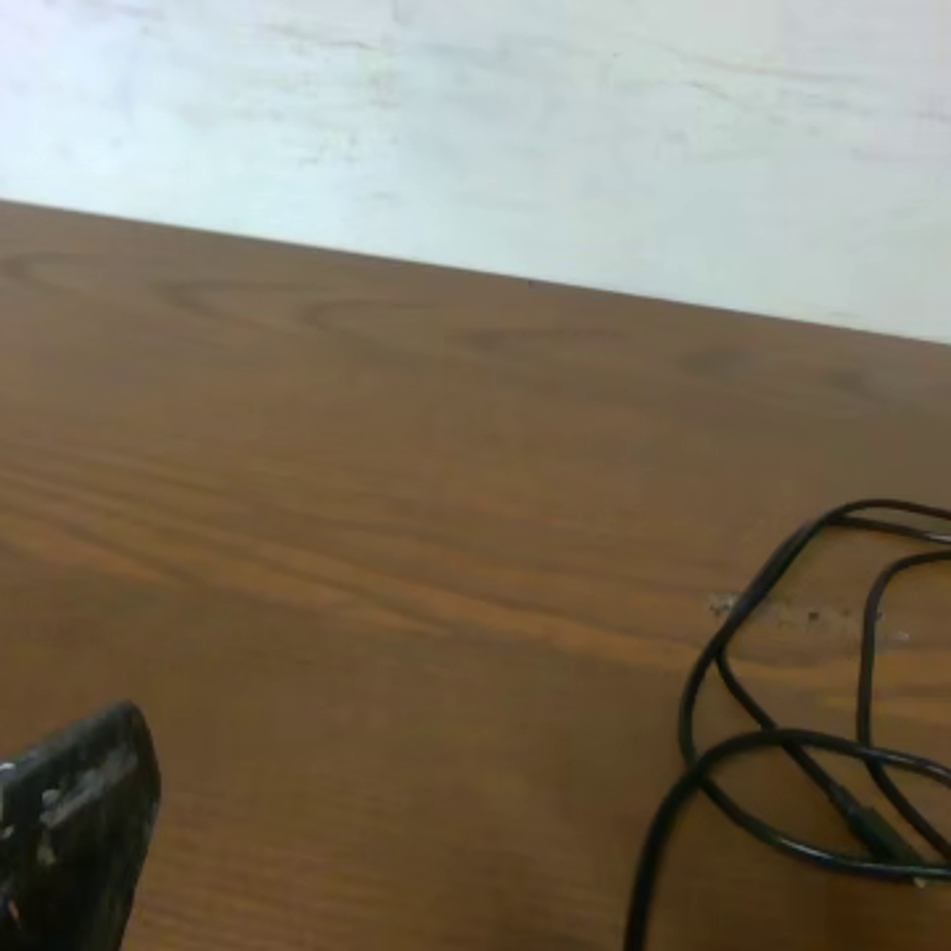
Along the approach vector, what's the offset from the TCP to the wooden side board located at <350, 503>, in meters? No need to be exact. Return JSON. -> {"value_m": 0.26}
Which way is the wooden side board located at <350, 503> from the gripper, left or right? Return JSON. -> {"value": "left"}
